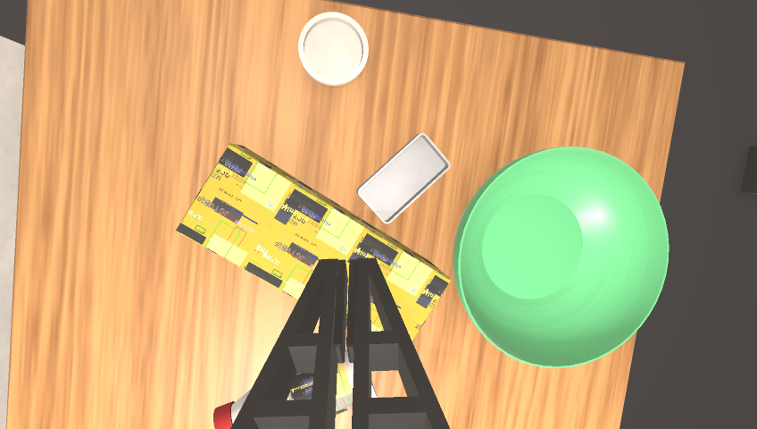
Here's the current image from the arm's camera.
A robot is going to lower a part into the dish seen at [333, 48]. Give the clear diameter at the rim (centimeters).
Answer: 4.5 centimeters.
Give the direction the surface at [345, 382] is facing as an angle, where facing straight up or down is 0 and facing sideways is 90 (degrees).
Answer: 21 degrees.
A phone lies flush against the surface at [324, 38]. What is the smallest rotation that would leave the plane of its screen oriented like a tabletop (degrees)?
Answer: 0 degrees.
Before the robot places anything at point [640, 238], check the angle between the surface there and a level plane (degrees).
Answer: 66 degrees.
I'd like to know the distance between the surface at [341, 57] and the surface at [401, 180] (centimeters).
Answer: 10.6 centimeters.
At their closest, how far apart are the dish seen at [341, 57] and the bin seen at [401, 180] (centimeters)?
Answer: 6.5 centimeters.
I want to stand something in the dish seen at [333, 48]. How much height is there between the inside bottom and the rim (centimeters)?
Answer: 0.8 centimeters.
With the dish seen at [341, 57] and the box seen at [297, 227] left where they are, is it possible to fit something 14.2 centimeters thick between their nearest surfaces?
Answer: No.
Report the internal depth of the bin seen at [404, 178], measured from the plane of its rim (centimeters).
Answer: 1.0 centimeters.
